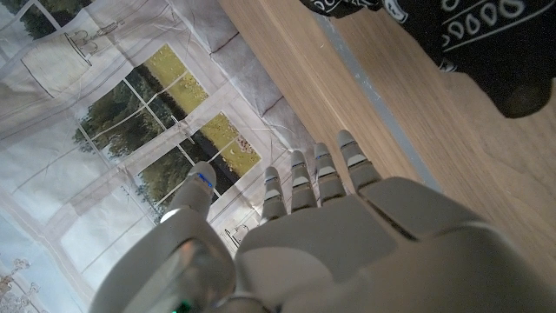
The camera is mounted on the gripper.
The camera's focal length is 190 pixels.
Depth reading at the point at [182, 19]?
The camera is separated from the point at [182, 19] by 476 mm.
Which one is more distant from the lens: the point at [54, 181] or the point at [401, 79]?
Seen from the camera, of the point at [54, 181] and the point at [401, 79] the further one is the point at [54, 181].
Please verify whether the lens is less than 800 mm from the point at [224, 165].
yes
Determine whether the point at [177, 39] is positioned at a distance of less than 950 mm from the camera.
yes
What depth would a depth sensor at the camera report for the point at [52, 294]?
From the viewpoint of this photo, the point at [52, 294] is 395 mm away.
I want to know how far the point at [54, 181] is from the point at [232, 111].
In the real scene, the point at [54, 181] and the point at [232, 111] are separated by 374 mm, point to point.
